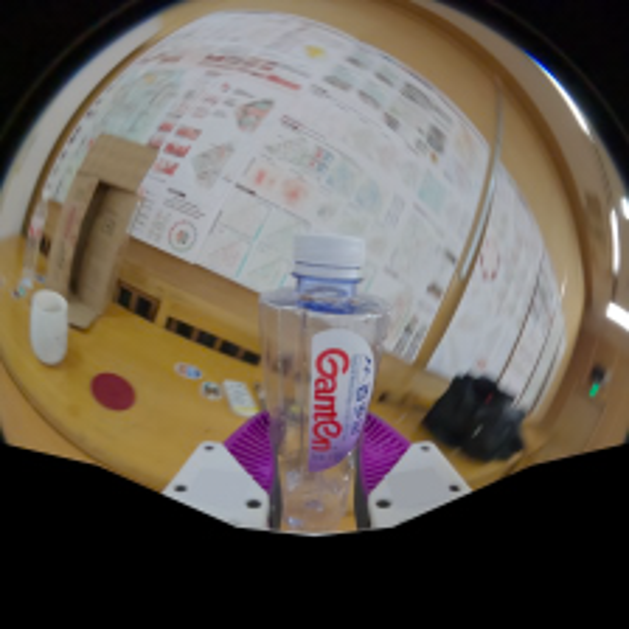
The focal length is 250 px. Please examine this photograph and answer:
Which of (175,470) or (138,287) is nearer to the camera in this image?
(175,470)

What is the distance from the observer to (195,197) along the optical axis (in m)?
0.543

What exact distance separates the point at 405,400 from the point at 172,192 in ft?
3.676

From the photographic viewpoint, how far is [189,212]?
1.798ft

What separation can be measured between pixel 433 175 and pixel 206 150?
0.773 meters

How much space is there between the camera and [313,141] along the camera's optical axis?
58.8cm

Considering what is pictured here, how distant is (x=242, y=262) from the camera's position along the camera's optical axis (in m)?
0.629

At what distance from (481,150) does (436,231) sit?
2.056 ft

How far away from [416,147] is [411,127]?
8.8 centimetres

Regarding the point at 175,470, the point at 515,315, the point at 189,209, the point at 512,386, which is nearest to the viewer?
the point at 175,470

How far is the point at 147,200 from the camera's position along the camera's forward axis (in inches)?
19.61

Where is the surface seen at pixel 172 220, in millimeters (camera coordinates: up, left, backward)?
(248, 378, -539)

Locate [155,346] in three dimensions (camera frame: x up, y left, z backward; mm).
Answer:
(-77, 369, -479)

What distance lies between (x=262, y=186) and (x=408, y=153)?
1.718 ft

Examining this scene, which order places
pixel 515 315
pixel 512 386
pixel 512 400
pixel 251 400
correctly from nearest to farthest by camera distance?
1. pixel 251 400
2. pixel 512 400
3. pixel 515 315
4. pixel 512 386

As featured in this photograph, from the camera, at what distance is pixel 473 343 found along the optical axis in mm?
1033

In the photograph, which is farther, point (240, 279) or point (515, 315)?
point (515, 315)

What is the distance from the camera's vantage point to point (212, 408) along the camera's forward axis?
407mm

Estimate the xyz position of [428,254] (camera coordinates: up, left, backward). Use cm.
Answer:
(21.3, -40.5, -79.6)

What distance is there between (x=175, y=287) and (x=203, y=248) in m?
0.140

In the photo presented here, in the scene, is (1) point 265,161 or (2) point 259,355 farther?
(2) point 259,355

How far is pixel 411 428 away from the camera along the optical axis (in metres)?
0.751

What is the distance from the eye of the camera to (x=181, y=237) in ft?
1.834
